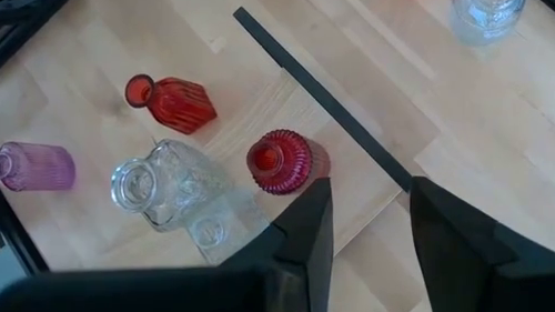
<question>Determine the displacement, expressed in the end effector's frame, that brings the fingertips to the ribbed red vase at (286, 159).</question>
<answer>left: 4.7 centimeters, down: 6.5 centimeters and forward: 17.4 centimeters</answer>
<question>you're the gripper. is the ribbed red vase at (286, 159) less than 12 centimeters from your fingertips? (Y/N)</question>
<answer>N</answer>
